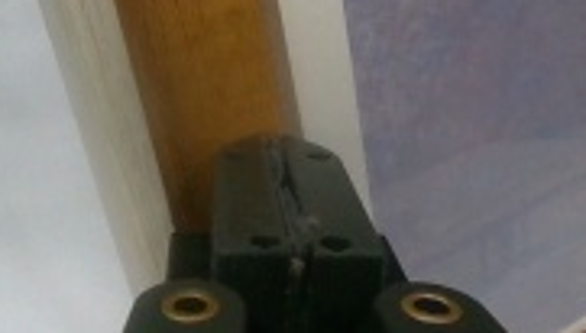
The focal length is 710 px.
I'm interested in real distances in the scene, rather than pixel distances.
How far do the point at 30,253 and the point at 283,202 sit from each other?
15.4 centimetres

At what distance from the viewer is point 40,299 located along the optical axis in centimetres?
20.8

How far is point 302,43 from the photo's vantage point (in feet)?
0.405

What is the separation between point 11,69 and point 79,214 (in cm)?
8.0

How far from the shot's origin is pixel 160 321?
0.069 metres

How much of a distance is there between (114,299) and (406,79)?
0.378 ft

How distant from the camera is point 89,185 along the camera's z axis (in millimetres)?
237

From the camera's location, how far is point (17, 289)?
208 millimetres

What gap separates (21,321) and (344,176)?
14.4 cm

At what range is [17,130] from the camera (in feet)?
0.818

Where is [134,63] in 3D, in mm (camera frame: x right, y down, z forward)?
(-22, -14, 93)

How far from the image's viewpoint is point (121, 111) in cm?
9.7

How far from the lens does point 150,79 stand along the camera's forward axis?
0.094 m

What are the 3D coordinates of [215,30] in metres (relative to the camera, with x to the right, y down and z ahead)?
(-0.011, -0.019, 0.097)

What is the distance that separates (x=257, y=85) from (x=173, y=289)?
0.136ft

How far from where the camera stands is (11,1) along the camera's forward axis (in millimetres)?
297

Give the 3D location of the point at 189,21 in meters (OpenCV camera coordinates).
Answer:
(-0.014, -0.020, 0.094)
